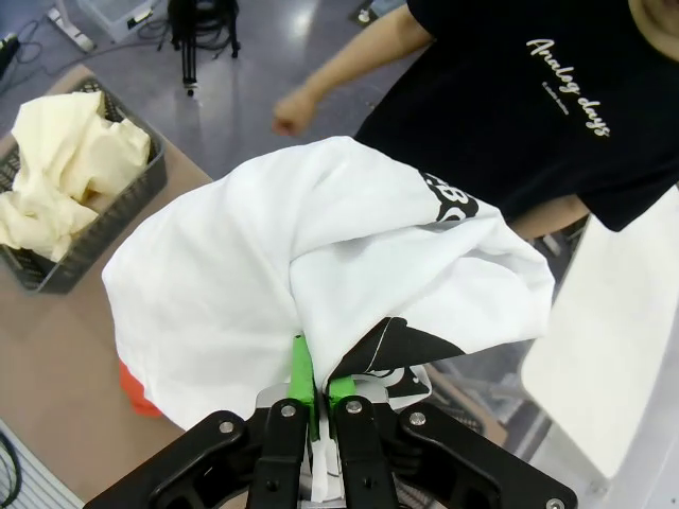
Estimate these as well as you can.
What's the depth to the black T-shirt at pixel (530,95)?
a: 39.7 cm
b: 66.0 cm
a: 39.7 cm
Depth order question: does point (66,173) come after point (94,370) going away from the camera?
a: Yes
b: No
b: No
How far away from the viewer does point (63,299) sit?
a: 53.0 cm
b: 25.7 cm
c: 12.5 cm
a: 53.0 cm
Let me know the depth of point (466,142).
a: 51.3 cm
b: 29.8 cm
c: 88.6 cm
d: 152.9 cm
a: 51.3 cm
